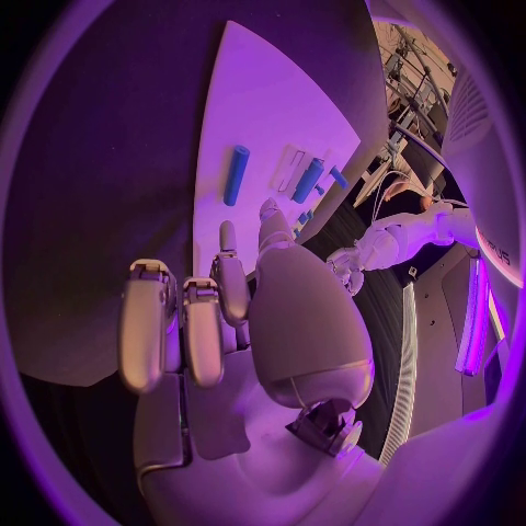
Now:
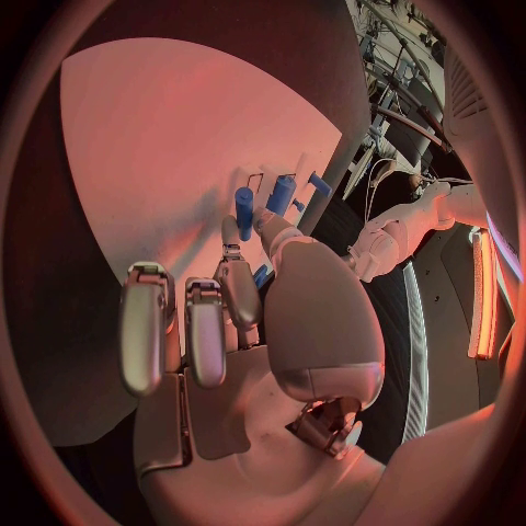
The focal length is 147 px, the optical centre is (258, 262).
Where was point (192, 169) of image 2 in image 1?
[267, 132]
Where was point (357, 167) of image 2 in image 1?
[371, 177]
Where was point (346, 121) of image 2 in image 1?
[366, 130]
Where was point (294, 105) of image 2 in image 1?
[330, 111]
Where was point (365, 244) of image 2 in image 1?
[369, 239]
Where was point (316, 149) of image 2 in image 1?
[338, 147]
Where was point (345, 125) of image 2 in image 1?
[364, 133]
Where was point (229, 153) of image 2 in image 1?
[288, 132]
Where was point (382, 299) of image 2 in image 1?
[379, 310]
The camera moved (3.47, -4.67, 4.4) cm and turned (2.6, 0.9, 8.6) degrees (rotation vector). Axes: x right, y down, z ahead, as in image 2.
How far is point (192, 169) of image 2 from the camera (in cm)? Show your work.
Match in image 1: (267, 132)
Lens distortion: too large to triangulate
Depth by eye: about 8.2 cm
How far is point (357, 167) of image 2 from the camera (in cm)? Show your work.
Match in image 1: (371, 177)
Lens distortion: too large to triangulate
Depth by eye: about 123.0 cm
